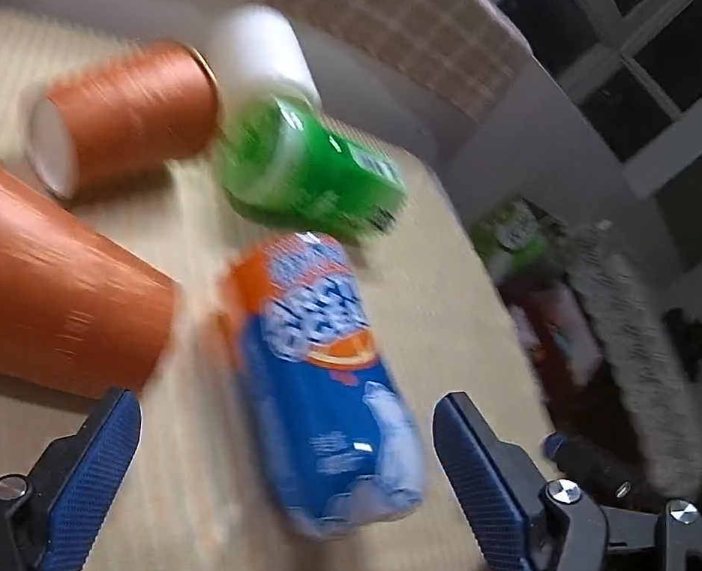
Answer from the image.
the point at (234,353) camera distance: 22.0 cm.
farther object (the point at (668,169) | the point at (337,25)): The point at (668,169).
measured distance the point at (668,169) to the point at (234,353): 187.6 cm.
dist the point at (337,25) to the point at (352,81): 7.7 cm.
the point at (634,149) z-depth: 162.9 cm.
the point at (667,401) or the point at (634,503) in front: The point at (634,503).
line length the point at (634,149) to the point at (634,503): 193.9 cm.
